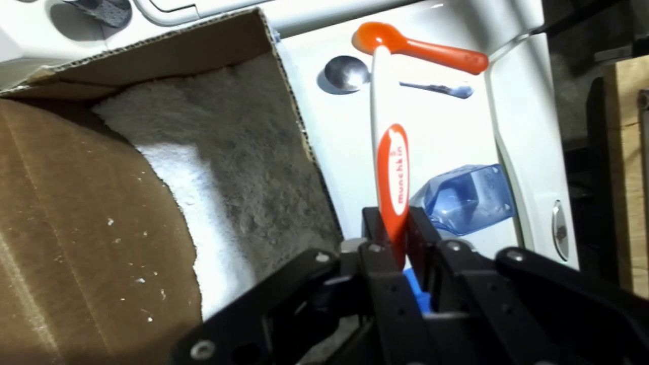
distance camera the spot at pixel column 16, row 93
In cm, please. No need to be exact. 21 cm.
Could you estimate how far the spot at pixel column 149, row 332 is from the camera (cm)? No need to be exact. 28 cm or so.
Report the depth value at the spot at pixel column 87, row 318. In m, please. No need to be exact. Estimated at 0.22 m.
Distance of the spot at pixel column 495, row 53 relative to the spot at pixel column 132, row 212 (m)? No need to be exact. 0.44 m
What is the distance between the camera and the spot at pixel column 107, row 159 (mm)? Roughly 280 mm from the viewpoint.
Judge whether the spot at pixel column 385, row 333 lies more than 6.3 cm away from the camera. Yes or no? Yes
